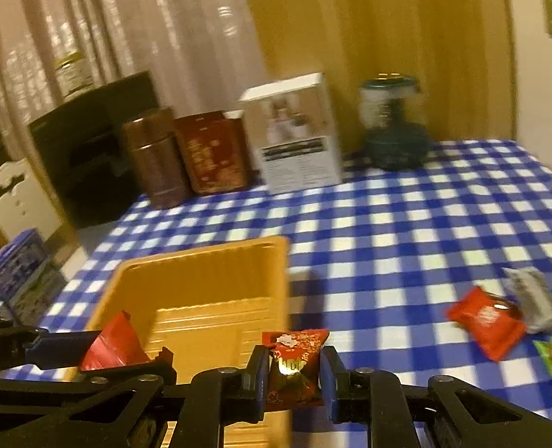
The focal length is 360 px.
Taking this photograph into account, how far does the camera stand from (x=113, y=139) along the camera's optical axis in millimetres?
852

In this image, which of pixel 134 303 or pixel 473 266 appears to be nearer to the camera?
pixel 473 266

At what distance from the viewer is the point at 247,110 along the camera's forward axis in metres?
0.582

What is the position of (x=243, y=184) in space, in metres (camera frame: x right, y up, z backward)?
(-0.061, 0.076, -0.691)

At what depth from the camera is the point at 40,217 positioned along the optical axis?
133.5 cm

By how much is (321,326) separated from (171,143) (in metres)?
0.484

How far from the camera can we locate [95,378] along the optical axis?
0.122m

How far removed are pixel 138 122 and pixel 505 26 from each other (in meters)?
0.745

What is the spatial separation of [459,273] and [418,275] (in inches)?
1.89

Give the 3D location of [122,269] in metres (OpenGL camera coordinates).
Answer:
(-0.188, -0.052, -0.413)

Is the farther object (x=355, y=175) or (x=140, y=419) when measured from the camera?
(x=355, y=175)

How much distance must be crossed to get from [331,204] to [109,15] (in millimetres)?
1517

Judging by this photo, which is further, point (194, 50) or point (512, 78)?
point (194, 50)

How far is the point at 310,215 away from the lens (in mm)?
553

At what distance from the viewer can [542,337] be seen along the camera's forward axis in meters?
0.254

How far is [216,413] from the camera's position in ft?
0.227

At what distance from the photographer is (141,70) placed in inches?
59.66

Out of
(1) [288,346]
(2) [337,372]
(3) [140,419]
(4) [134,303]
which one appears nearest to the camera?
(3) [140,419]

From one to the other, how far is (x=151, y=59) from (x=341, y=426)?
1.680 metres

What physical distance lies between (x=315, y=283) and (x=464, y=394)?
0.339 m

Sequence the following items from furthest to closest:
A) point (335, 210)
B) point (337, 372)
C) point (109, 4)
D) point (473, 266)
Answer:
point (109, 4), point (335, 210), point (473, 266), point (337, 372)

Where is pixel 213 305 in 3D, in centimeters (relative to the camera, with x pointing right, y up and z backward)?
(-7.6, -9.6, -42.0)

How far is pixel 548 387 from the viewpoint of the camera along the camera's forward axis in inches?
8.31
